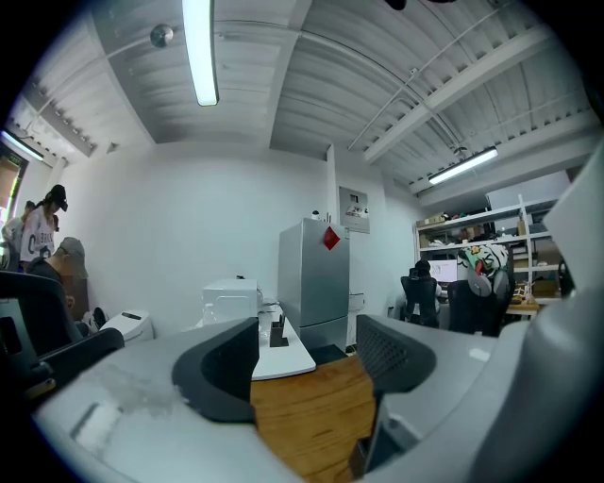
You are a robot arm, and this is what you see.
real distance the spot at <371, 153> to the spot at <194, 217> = 2.40 metres
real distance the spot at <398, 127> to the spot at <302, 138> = 1.24 metres
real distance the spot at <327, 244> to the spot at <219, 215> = 1.17 metres
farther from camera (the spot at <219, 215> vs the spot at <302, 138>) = The spot at <302, 138>
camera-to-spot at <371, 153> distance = 1.74 metres
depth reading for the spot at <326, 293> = 1.08 metres
